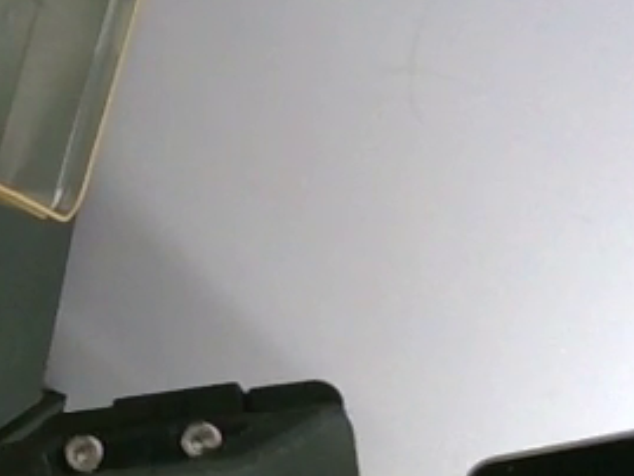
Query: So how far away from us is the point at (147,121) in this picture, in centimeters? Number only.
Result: 67.3
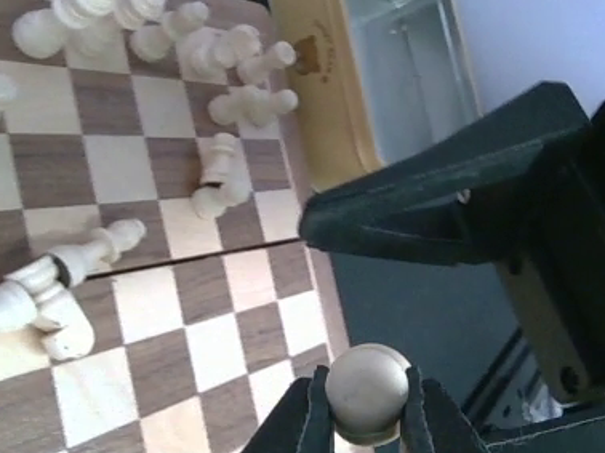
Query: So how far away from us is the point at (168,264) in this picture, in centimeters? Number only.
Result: 28.8
